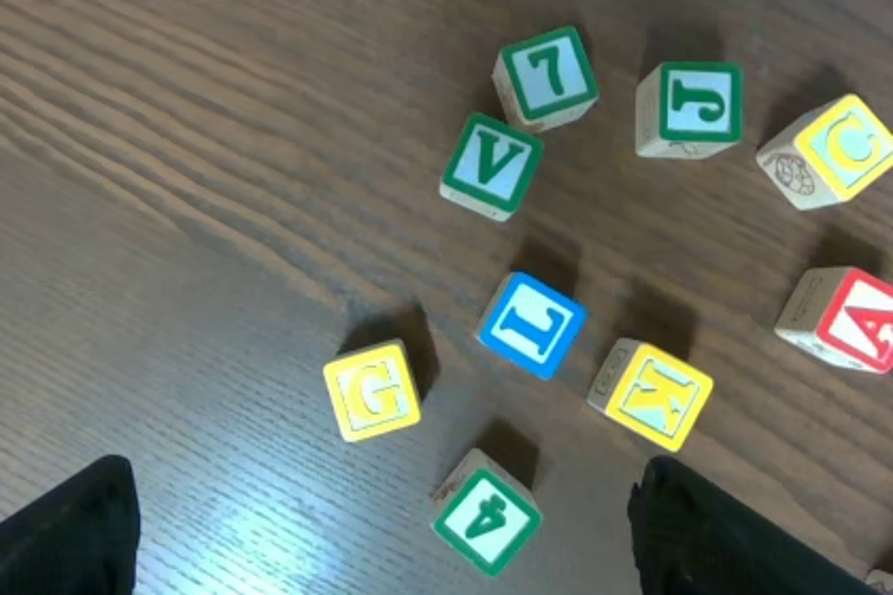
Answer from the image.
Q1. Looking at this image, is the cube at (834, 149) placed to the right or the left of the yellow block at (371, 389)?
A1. Right

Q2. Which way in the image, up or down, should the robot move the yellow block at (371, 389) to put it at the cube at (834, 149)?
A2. Up

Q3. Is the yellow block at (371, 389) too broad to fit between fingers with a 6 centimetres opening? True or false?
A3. False

